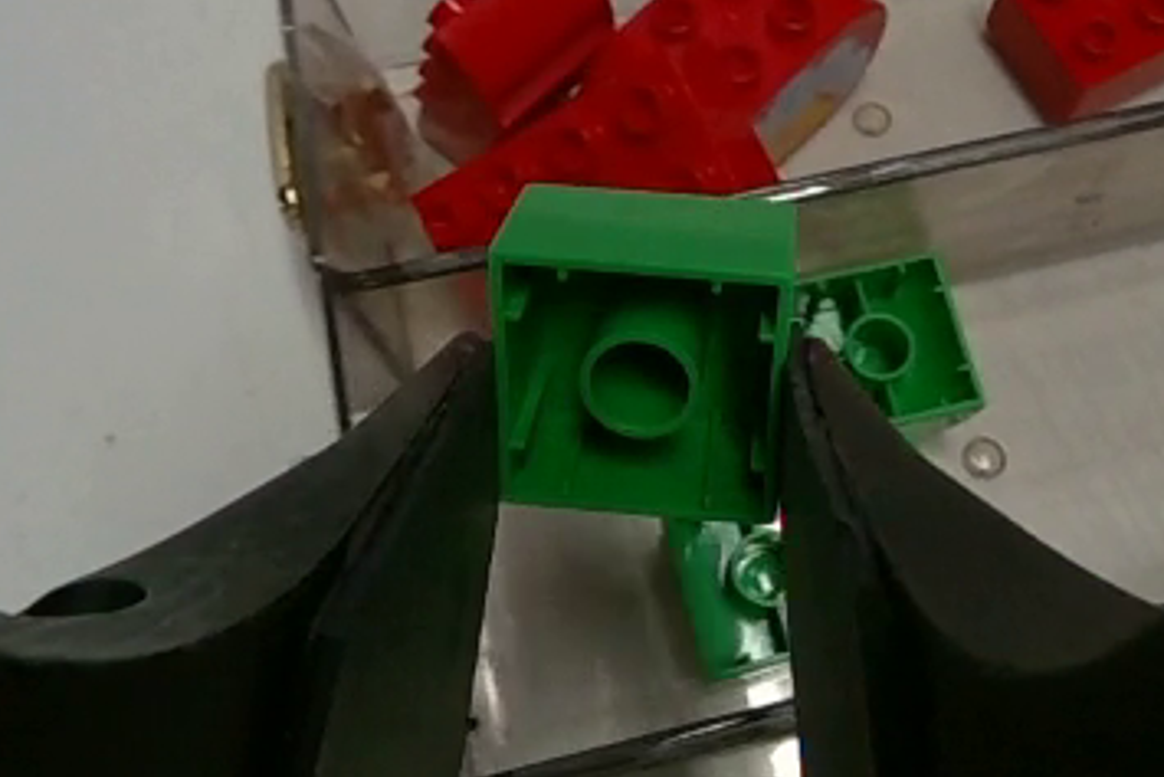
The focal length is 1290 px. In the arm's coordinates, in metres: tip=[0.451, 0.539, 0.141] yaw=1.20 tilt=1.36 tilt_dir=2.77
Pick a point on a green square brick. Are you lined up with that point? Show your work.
Green square brick: pixel (641, 306)
Going straight down, the gripper lands at: (641, 368)
Gap right in the picture: about 0.000 m
Gap up in the picture: about 0.001 m
Picture right, in the arm's axes = (cos(yaw), sin(yaw)) = (cos(1.20), sin(1.20)) = (0.362, 0.932)
Picture up, in the arm's axes = (-sin(yaw), cos(yaw)) = (-0.932, 0.362)
Move = gap right * picture right + gap up * picture up = 0.000 * (0.362, 0.932) + 0.001 * (-0.932, 0.362) = (-0.001, 0.000) m
Target = tip + move = (0.451, 0.539) + (-0.001, 0.000) = (0.450, 0.539) m
Length of the move = sqrt((-0.001)^2 + 0.000^2) = 0.001 m
Lined up (within 0.02 m)? 0.001 < 0.02, so yes
